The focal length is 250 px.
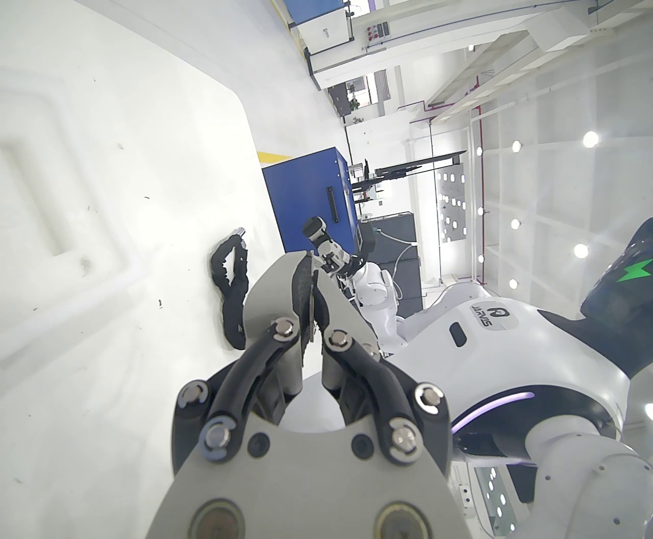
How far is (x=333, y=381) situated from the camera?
0.092 metres

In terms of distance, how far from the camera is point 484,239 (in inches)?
255.85

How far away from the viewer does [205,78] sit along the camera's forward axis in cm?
51.5

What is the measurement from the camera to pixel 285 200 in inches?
38.55

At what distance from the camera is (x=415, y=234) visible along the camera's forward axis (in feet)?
12.326

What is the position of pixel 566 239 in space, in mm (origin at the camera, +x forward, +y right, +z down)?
(4227, 4723, -641)

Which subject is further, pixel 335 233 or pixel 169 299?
pixel 335 233

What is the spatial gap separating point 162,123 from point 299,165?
61.1 centimetres

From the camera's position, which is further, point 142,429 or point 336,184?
point 336,184

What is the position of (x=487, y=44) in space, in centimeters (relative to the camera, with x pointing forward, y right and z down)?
(433.1, 344.8, -448.9)

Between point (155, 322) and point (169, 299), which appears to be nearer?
point (155, 322)

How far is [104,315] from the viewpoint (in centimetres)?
25.5

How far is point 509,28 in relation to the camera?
3.746 m

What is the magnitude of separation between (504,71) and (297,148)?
4.418 m

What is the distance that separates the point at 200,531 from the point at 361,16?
20.626ft

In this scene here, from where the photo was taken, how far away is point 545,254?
15.648 feet

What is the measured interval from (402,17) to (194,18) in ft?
14.698
